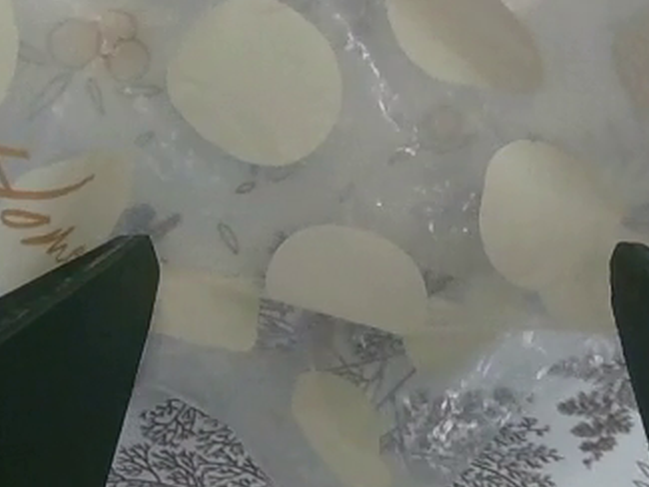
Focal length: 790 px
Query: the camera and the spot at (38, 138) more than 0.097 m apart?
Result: Yep.
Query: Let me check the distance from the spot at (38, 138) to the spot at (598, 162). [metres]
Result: Approximately 0.114 m.
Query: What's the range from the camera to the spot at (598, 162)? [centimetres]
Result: Approximately 16.4 cm.
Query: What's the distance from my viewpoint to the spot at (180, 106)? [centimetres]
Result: Approximately 15.0 cm.
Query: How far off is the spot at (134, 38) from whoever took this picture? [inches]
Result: Approximately 5.7 in.
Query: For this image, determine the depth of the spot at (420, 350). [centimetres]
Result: Approximately 17.9 cm.
